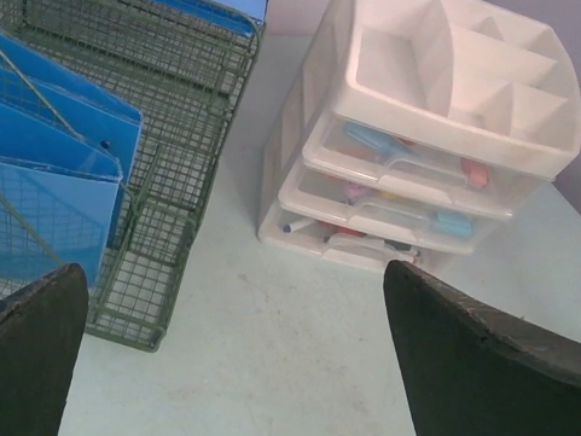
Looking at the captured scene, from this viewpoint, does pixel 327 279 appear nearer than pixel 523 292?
Yes

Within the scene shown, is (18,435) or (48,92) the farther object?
(48,92)

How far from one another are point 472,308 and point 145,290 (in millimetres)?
432

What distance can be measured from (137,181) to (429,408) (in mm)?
507

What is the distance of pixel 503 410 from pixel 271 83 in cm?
73.9

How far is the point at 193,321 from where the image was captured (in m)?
0.499

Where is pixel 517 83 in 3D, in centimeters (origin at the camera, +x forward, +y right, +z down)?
(49.7, 20.7, -12.4)

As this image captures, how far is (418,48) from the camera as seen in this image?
535 millimetres

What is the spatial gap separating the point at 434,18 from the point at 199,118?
0.311 m

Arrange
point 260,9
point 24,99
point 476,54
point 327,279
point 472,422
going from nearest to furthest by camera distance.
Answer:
point 472,422 → point 24,99 → point 260,9 → point 476,54 → point 327,279

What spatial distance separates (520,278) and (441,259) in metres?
0.161

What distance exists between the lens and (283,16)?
34.08 inches

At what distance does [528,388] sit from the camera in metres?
0.079

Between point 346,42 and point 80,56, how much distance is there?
1.311 feet

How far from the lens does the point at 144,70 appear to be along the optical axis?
27.44 inches

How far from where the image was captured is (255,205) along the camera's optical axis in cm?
62.1

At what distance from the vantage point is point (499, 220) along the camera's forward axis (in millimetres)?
560

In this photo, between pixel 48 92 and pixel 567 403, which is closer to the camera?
pixel 567 403

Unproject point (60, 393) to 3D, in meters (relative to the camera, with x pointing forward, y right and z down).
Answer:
(0.123, -0.057, 0.043)

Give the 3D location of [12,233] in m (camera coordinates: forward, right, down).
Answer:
(0.390, -0.220, 0.013)

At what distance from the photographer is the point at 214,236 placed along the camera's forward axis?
572 mm

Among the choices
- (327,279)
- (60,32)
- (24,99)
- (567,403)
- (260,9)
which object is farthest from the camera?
(60,32)

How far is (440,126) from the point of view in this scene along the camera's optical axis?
45.5cm
